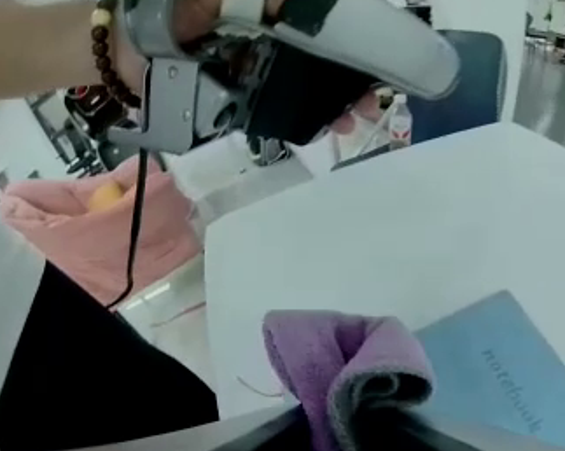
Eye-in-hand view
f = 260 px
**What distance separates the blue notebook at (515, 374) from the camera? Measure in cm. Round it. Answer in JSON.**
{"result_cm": 12}

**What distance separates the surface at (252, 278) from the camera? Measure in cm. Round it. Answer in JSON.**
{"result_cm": 30}

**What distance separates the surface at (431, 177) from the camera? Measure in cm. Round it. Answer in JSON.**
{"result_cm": 34}

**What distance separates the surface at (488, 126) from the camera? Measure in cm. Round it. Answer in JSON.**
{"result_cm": 42}

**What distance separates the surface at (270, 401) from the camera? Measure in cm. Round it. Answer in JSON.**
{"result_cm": 19}

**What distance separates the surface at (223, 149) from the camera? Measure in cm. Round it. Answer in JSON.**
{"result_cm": 266}

